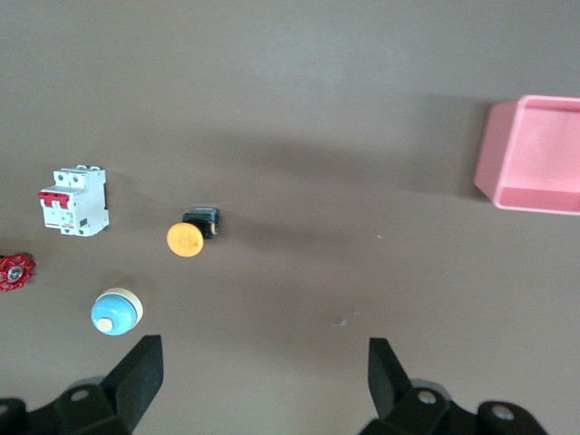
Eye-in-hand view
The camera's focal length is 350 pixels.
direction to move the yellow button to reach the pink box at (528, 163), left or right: right
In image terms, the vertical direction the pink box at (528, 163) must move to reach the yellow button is down.
